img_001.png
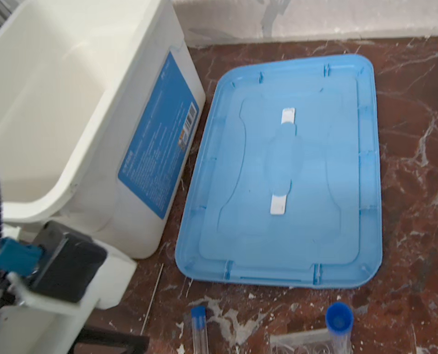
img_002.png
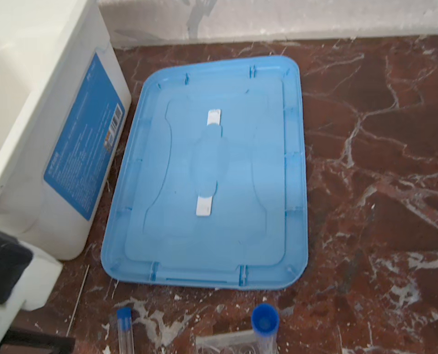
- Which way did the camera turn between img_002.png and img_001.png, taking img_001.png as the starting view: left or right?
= right
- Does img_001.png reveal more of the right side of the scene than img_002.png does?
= no
